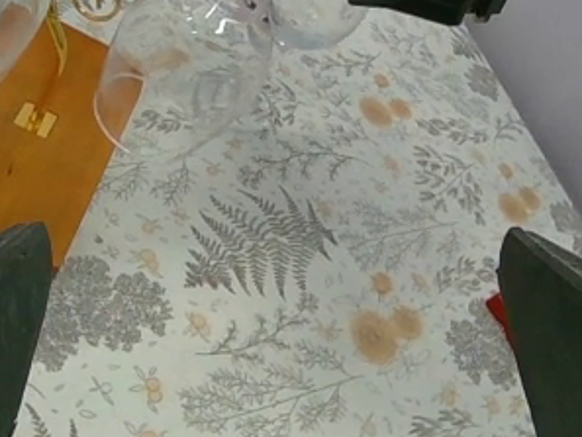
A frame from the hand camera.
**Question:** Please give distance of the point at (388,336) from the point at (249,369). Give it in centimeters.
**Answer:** About 13.7 cm.

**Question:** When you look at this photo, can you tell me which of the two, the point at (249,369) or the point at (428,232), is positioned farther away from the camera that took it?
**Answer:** The point at (428,232) is the more distant one.

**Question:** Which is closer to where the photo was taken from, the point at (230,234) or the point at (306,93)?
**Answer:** That's the point at (230,234).

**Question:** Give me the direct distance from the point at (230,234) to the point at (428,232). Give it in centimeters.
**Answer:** 21.6 cm or so.

